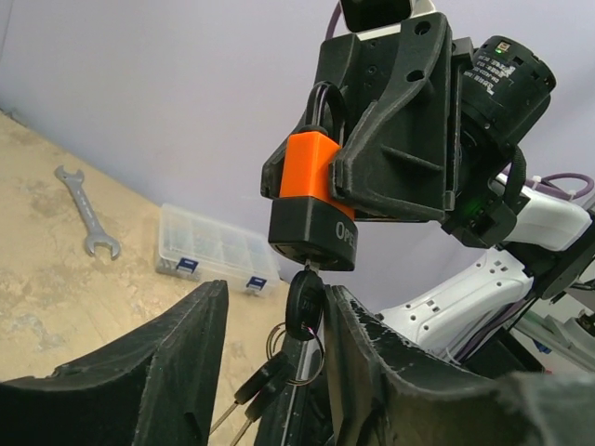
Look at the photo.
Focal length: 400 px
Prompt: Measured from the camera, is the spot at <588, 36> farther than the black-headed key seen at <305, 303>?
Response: Yes

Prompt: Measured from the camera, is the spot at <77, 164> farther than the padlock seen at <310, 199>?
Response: Yes

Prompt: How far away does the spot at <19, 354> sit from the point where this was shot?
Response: 38.9 centimeters

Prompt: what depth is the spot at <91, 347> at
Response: 43.6 centimeters

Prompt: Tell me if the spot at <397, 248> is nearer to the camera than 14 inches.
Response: No

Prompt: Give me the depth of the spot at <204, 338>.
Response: 10.3 centimeters

